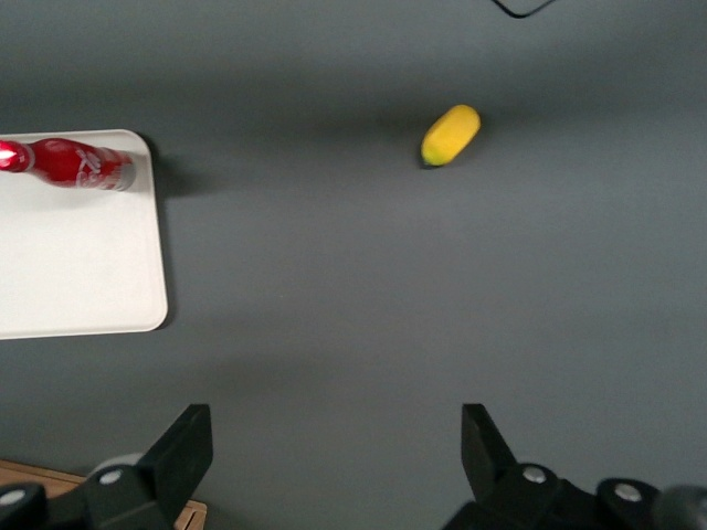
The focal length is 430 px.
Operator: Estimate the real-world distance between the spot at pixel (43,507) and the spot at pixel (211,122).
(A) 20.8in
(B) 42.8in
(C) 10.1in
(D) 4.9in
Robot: A
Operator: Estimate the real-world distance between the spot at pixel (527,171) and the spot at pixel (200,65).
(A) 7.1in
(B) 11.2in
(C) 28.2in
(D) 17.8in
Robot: D
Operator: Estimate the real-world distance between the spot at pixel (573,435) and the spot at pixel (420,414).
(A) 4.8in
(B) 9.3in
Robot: B
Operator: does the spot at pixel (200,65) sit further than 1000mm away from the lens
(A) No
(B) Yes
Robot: A
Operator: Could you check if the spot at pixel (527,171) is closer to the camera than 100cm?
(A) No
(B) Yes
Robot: B
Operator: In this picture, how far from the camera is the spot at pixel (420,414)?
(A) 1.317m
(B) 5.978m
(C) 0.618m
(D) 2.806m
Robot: C
